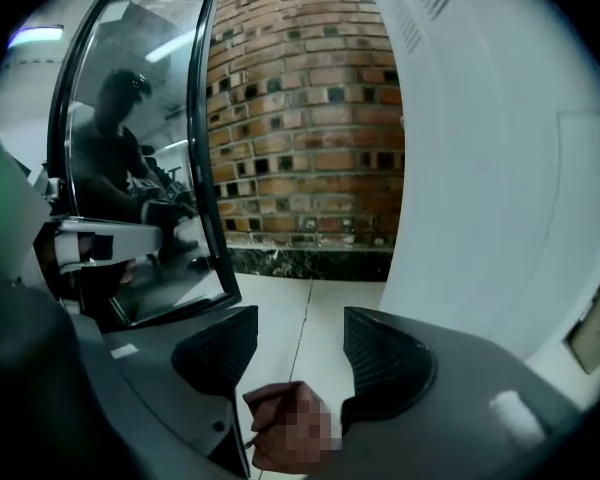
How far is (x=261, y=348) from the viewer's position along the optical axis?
11.59 inches

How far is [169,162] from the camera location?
24.1 centimetres

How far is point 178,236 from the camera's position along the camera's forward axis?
0.294 m

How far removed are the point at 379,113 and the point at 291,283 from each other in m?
0.566

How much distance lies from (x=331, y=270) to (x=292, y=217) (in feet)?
0.694

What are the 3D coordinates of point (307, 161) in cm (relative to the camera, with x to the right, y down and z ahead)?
(2.1, -21.3, 38.0)

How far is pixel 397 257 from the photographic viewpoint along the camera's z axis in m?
0.266

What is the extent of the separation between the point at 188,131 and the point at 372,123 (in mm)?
438

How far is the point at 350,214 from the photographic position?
0.415 metres

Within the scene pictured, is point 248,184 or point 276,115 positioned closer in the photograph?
point 276,115

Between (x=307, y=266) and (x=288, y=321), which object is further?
(x=307, y=266)

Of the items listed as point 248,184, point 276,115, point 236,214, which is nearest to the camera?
point 276,115

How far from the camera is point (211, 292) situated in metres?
0.372

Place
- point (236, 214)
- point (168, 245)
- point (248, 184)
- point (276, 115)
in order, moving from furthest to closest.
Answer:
point (236, 214), point (248, 184), point (276, 115), point (168, 245)

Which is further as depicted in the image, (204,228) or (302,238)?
(302,238)

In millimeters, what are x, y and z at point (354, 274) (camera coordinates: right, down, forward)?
(177, 113, 472)

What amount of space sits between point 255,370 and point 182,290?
264 millimetres

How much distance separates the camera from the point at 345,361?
25.6 centimetres

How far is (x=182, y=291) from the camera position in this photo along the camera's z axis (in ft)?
1.073

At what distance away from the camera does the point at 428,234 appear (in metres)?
0.166

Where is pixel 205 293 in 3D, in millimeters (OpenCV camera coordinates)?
(-257, 148, 364)

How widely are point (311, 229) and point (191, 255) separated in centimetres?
33.6

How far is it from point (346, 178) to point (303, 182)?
0.118 meters
